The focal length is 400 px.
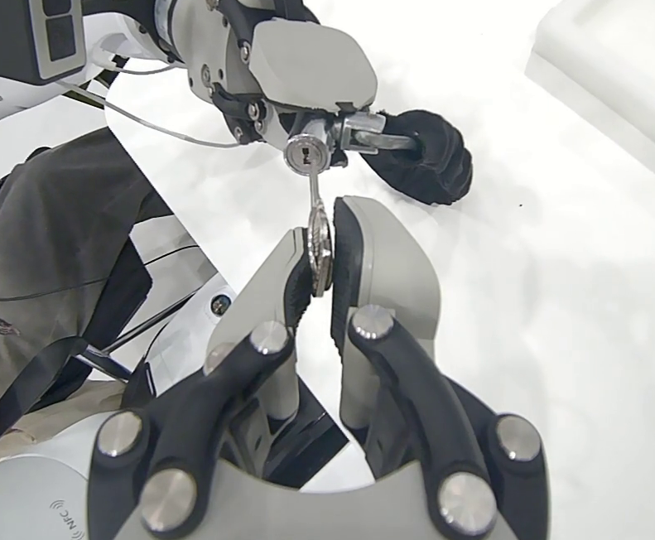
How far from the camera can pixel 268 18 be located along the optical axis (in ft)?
0.556

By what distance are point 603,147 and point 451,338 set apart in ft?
0.782

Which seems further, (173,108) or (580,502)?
(173,108)

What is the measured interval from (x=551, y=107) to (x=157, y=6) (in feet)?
1.167

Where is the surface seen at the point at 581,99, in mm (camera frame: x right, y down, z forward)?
(243, -161, 350)

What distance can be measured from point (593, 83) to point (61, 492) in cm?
59.4

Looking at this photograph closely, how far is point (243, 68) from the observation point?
0.188 m

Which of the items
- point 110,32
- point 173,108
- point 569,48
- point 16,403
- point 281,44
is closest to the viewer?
point 281,44

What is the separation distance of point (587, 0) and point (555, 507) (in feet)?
1.558

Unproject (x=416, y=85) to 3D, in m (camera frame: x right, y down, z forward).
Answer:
(0.095, -0.201, 0.412)

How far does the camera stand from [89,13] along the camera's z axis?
0.636ft

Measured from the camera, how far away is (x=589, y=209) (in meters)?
0.362

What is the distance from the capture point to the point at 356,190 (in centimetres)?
44.2

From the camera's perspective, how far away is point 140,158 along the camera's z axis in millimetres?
552

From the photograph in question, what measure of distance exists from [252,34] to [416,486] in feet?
0.573

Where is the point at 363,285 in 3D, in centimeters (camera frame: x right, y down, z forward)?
(0.8, 0.4, 9.7)

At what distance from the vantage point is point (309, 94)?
0.496ft

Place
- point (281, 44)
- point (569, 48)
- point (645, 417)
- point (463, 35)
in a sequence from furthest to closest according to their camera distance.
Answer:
point (463, 35) → point (645, 417) → point (569, 48) → point (281, 44)

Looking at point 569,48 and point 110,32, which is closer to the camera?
point 110,32

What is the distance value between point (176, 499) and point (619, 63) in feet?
1.406

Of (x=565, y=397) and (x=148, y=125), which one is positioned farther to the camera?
(x=148, y=125)

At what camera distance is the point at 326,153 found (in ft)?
0.507

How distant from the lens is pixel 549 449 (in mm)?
387
